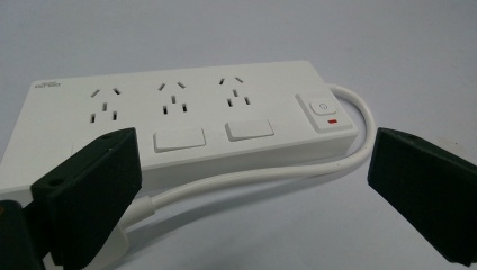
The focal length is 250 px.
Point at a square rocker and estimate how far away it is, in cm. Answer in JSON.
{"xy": [322, 111], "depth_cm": 17.2}
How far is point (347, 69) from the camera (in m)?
0.259
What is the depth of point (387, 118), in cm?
21.6
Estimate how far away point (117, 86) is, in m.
0.172
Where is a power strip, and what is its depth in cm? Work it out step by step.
Location: (186, 120)
Endpoints: (9, 142), (348, 115)
Apparent span = sqrt((348 - 9)^2 + (142 - 115)^2) = 340 px
Physical span: about 21.3 cm
Distance = focal length * physical span / apparent span = 250 * 21.3 / 340 = 15.7 cm
